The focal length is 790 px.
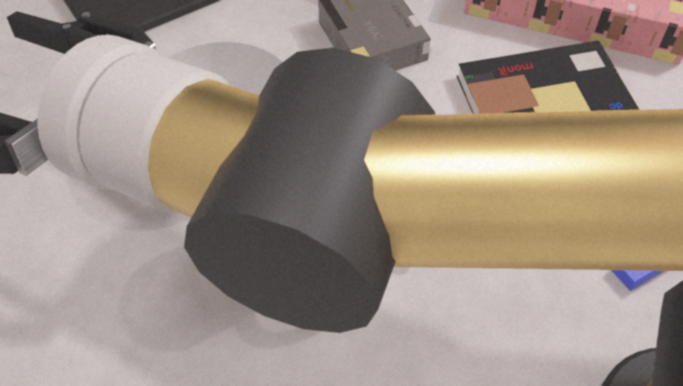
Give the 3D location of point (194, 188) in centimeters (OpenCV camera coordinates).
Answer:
(-6.3, -0.2, 34.1)

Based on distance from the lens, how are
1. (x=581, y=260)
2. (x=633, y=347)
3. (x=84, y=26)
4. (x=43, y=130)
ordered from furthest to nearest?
1. (x=633, y=347)
2. (x=84, y=26)
3. (x=43, y=130)
4. (x=581, y=260)

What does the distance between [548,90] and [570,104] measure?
0.080 feet

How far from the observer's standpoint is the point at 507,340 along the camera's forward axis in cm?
58.3

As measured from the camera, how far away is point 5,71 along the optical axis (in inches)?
29.16

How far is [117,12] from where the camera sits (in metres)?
0.77

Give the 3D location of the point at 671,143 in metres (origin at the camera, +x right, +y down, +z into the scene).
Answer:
(0.122, -0.018, 0.292)

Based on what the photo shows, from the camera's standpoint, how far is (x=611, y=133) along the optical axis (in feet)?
0.98

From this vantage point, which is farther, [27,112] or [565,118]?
[27,112]

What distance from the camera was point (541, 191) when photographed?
0.30m

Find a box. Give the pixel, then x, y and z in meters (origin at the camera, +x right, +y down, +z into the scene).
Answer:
(375, 30), at (0.032, -0.150, 0.730)

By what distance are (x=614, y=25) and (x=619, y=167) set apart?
0.49 m

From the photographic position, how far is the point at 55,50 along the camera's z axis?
1.531 ft

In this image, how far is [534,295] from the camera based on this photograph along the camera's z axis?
605 mm

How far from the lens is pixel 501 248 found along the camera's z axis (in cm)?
30.9

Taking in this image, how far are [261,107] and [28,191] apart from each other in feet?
1.30

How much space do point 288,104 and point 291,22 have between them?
0.47 meters

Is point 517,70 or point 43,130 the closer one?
point 43,130
